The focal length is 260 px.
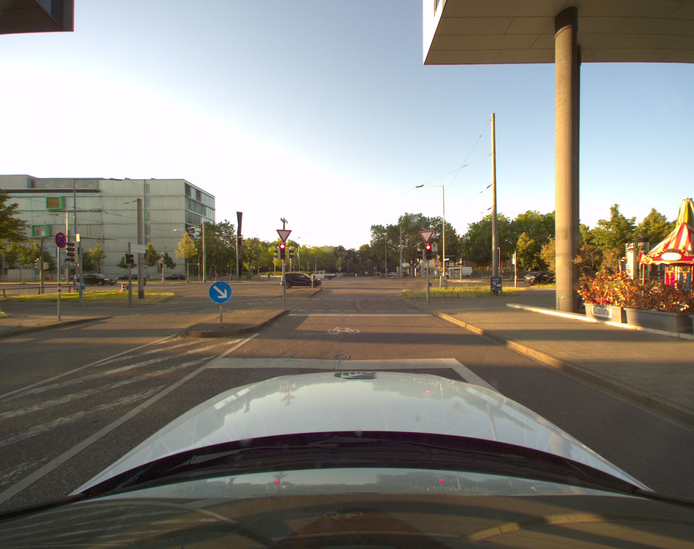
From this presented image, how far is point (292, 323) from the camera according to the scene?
8188mm

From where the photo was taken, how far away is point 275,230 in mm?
14027

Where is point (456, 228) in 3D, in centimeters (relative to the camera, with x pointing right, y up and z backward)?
(2362, 995, -5890)

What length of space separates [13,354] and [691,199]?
20.4 metres

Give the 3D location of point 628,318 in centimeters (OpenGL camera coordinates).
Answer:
(687, -110, -645)

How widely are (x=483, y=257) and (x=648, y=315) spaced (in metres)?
61.0

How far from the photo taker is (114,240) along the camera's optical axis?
68.6m

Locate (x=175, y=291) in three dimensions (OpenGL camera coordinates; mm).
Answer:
(-15318, -1621, -22586)

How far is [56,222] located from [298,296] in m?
91.6

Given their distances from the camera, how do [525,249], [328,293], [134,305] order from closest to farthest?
[134,305], [328,293], [525,249]

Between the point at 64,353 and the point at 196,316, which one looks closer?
the point at 64,353

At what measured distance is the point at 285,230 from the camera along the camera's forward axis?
1420cm

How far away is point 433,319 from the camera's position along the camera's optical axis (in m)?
9.17

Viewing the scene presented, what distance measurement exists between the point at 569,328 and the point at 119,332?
12396mm

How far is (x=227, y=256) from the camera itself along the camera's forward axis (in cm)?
7017

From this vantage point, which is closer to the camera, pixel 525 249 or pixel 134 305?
pixel 134 305

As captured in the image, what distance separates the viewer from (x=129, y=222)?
225 ft

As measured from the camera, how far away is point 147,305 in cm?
1498

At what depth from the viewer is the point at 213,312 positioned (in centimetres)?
1111

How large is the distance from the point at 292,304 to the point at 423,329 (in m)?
7.91

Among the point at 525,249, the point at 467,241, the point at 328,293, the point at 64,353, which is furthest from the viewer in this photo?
the point at 467,241

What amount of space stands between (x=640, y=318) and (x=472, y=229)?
72.5 m

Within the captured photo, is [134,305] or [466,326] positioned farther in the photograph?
[134,305]
